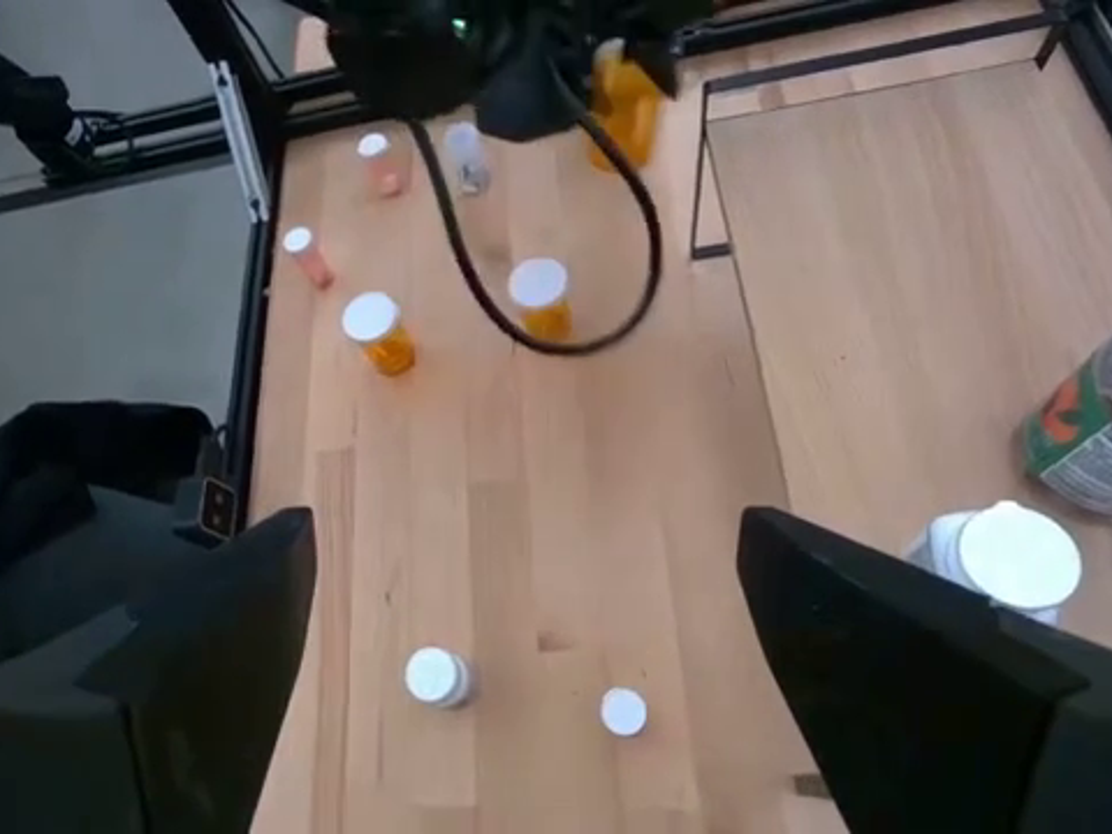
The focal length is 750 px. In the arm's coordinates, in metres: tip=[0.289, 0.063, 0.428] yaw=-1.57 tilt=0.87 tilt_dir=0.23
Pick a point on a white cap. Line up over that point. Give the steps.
White cap: at (1020, 552)
Going straight down, the gripper lands at: (658, 751)
Offset right in the picture ~ 0.151 m
Offset up in the picture ~ 0.053 m
Picture right, in the arm's axes = (cos(yaw), sin(yaw)) = (cos(-1.57), sin(-1.57)) = (0.001, -1.000)
Picture up, in the arm's axes = (-sin(yaw), cos(yaw)) = (1.000, 0.001)
Move = offset right * picture right + offset up * picture up = 0.151 * (0.001, -1.000) + 0.053 * (1.000, 0.001) = (0.053, -0.151) m
Target = tip + move = (0.289, 0.063) + (0.053, -0.151) = (0.342, -0.088) m
Length of the move = sqrt(0.053**2 + (-0.151)**2) = 0.160 m
Lined up already (within 0.02 m)? 0.160 >= 0.02, so no
